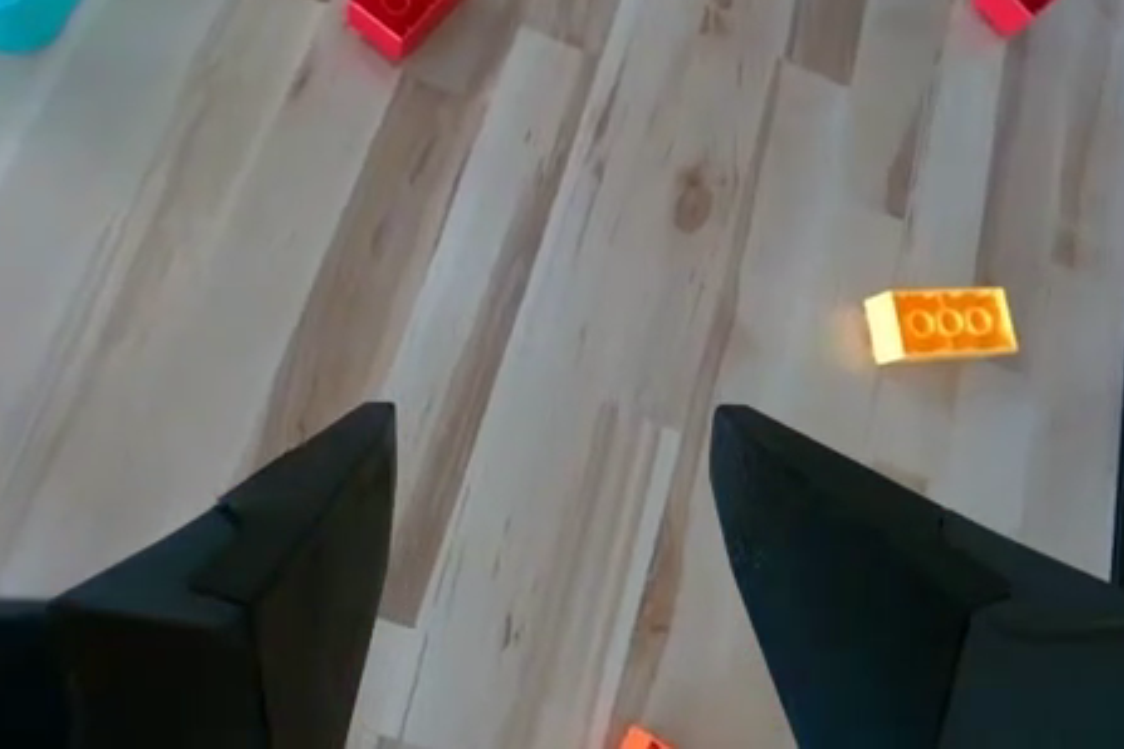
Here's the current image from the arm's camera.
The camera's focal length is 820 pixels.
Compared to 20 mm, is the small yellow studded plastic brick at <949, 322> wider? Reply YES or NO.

YES

